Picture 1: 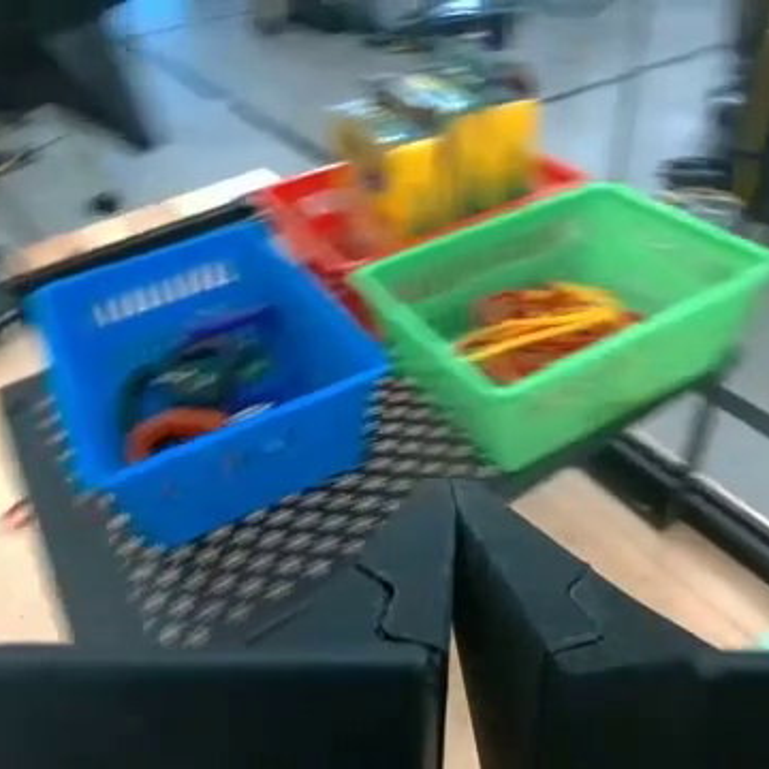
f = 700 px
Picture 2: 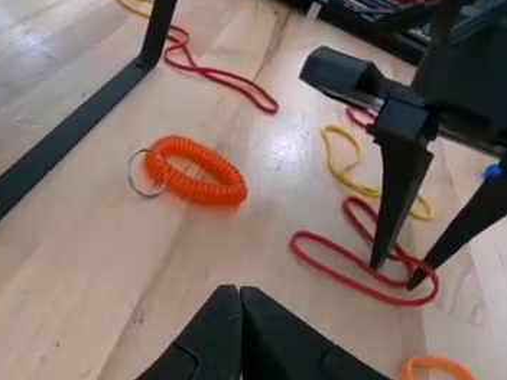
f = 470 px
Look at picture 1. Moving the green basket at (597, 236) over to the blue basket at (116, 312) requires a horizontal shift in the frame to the left.
